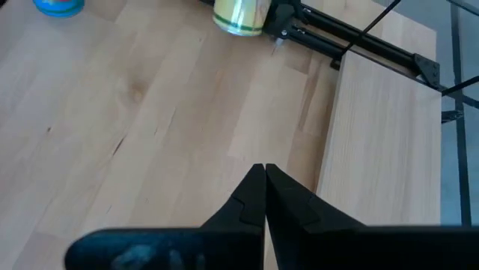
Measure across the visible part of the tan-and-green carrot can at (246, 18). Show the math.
Actual size ≈ 6.1 cm
Opposite edges: (213, 18), (265, 18)
Size in pixels = 265 − 213 = 52 px
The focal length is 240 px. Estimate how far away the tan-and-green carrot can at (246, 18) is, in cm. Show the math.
Depth = focal length × actual size / size in pixels = 240 × 6.1 / 52 = 28.2 cm
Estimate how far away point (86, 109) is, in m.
0.333
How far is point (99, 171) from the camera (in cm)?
31.5
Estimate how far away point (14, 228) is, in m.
0.277
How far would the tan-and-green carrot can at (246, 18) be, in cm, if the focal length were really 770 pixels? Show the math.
Depth = focal length × actual size / size in pixels = 770 × 6.1 / 52 = 90.3 cm
